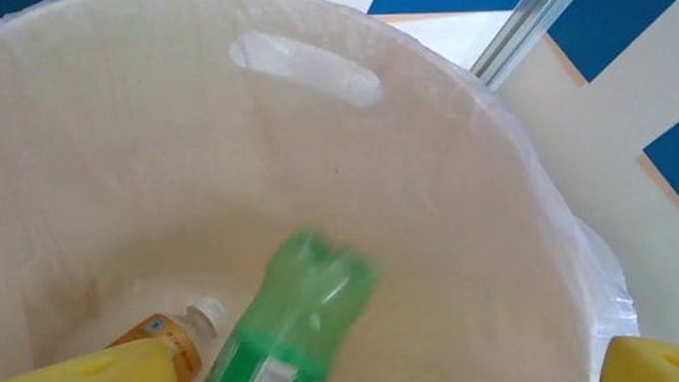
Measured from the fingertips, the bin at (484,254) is 192 millimetres away.
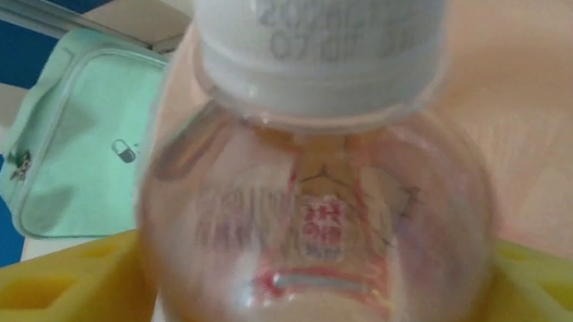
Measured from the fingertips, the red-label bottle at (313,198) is 23 millimetres away.
